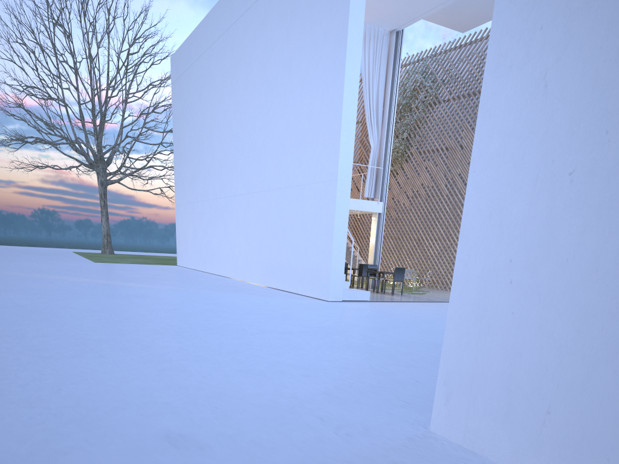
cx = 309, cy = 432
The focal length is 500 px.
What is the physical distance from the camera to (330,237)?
6050 mm

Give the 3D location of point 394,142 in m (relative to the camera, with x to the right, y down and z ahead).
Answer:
(1.72, -5.84, 10.05)

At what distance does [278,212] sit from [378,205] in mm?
1971

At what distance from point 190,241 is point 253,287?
457 cm

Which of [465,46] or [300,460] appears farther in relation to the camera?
[465,46]

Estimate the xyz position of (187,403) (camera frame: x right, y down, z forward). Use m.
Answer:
(-0.50, -0.11, 2.04)

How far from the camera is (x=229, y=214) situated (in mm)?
8928

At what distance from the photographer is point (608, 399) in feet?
4.23

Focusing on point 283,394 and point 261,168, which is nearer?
point 283,394

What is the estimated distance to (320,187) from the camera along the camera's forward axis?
6123 mm

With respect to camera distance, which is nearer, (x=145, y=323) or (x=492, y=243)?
(x=492, y=243)

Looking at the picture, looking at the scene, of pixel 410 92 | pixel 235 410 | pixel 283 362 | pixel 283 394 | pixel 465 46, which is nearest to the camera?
pixel 235 410

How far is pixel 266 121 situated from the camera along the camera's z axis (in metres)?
7.20

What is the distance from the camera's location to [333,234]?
5.99 meters

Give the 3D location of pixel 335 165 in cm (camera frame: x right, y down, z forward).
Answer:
(30, -310, 579)

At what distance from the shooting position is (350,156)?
18.9ft

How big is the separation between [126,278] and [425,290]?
5227 mm

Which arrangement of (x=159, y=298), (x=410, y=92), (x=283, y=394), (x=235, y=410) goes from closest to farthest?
(x=235, y=410)
(x=283, y=394)
(x=159, y=298)
(x=410, y=92)

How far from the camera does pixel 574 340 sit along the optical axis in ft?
4.44

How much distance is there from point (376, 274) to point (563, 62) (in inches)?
282

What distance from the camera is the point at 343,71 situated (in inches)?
214

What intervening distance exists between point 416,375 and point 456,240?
750 centimetres

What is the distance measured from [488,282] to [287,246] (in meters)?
5.98
